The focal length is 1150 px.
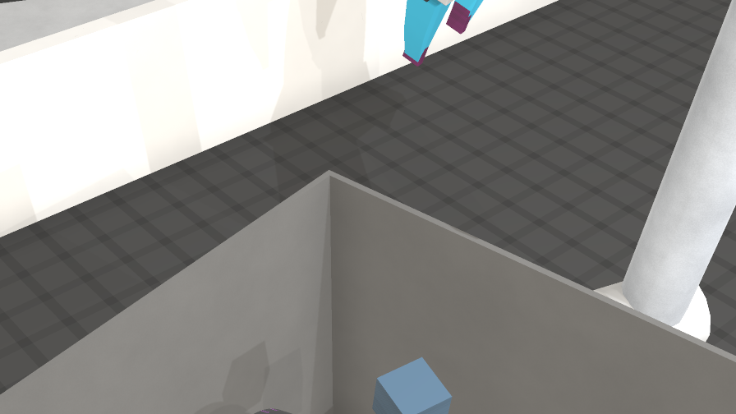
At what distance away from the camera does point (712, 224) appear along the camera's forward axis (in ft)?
2.26

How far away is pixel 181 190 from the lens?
1.09 m

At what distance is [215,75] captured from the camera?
1.11m

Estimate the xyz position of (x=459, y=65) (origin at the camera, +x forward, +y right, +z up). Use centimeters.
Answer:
(129.3, 10.3, 15.9)

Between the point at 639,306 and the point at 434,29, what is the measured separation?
0.31 metres

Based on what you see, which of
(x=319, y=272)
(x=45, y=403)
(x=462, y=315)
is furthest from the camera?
(x=319, y=272)

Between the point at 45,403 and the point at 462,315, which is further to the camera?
the point at 462,315

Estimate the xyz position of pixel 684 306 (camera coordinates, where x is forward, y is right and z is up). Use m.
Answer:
(0.752, 0.207, -0.065)

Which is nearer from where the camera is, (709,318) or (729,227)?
(709,318)

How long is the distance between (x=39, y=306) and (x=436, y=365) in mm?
379

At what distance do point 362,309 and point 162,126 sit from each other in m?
0.41

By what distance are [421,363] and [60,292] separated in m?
0.44

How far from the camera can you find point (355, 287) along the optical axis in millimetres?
762

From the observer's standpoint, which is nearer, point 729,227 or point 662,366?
point 662,366

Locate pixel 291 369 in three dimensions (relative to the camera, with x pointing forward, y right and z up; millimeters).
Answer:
(777, -52, -109)

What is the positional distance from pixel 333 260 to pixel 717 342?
1.158 ft

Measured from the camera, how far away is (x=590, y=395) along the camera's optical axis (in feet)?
2.20

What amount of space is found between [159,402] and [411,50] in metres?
0.41

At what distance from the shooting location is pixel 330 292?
0.78 m

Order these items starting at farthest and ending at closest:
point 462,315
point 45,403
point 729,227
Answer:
point 729,227, point 462,315, point 45,403

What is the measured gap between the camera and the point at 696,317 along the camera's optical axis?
30.36 inches

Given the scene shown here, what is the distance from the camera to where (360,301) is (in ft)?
2.51

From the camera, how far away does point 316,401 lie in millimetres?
823
